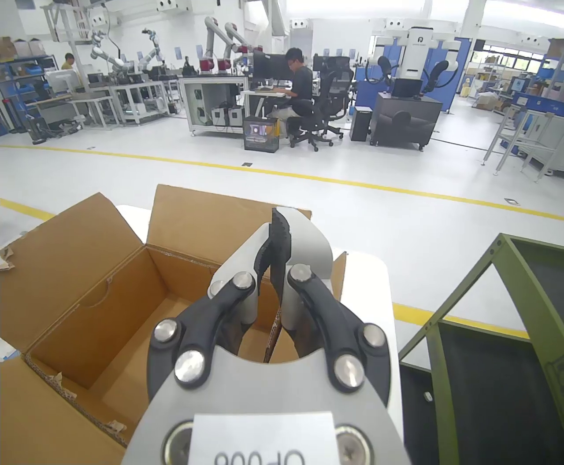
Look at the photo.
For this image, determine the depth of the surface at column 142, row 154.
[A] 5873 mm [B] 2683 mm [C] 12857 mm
[B] 2683 mm

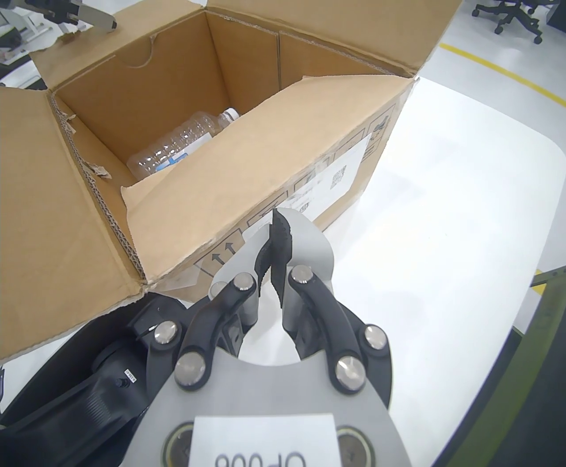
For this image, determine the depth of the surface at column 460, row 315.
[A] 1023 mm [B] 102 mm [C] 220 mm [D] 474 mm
[C] 220 mm

